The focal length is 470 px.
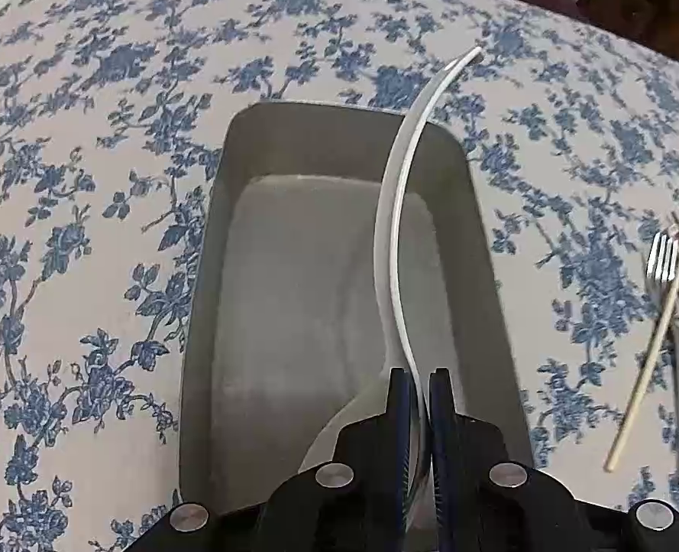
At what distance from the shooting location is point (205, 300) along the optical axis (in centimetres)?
18.8

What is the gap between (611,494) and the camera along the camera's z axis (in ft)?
0.625

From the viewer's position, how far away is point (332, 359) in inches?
8.53

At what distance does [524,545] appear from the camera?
0.055m

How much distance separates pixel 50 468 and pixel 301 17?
404 millimetres

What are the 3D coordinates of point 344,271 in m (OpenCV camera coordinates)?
(0.002, -0.002, 0.243)

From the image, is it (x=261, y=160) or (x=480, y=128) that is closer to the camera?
(x=261, y=160)

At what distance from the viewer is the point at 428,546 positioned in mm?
177

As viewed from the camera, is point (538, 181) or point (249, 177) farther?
point (538, 181)

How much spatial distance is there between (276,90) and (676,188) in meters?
0.359

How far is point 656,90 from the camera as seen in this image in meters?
0.460

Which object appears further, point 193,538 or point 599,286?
point 599,286

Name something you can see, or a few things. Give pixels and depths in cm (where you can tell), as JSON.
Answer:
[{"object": "blue floral tablecloth", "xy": [39, 205], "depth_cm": 24.2}, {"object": "grey metal tray", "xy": [337, 128], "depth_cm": 24.9}, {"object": "white ladle-like spoon", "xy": [397, 205]}]

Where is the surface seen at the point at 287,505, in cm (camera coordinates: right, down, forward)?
(-0.9, 3.6, 6.8)

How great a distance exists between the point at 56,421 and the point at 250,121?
0.576 feet

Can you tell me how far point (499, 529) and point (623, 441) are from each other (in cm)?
19.5

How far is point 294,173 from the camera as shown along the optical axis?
0.271 m

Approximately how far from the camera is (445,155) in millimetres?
244
